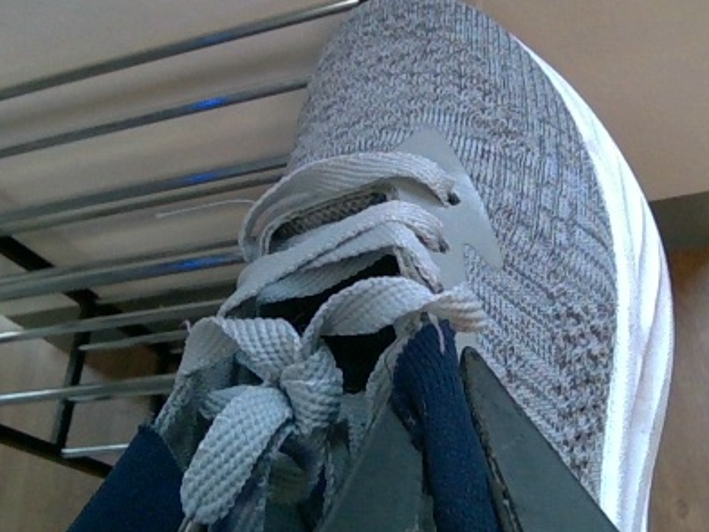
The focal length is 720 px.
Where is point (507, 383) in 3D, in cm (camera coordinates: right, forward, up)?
(2.5, 11.9, -1.9)

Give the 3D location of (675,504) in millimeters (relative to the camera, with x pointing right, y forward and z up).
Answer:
(303, 679, -224)

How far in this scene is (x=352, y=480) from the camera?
0.072 meters

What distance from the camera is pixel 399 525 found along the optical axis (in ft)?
0.219

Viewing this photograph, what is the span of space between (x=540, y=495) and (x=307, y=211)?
76mm

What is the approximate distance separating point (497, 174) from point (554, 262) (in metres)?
0.023

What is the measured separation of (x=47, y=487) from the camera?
95.7 centimetres

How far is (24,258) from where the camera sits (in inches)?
29.15

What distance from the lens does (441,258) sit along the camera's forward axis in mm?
122

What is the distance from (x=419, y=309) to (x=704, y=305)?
2.525ft

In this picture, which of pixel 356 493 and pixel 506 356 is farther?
pixel 506 356

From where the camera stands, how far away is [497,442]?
7.8 centimetres

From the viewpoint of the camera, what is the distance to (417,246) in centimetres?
11.4

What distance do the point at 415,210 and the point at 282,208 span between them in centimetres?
2.7

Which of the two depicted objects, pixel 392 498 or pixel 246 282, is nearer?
pixel 392 498

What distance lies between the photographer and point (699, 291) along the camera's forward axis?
0.778 meters

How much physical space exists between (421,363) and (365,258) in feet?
0.111

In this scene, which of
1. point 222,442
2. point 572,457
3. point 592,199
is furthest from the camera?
point 592,199

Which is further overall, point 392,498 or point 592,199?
point 592,199

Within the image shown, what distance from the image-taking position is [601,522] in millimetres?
68

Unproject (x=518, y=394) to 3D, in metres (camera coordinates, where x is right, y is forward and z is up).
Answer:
(0.027, 0.118, -0.021)

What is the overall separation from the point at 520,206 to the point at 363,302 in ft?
0.178

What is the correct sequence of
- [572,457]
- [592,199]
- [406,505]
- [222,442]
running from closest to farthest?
[406,505] < [222,442] < [572,457] < [592,199]
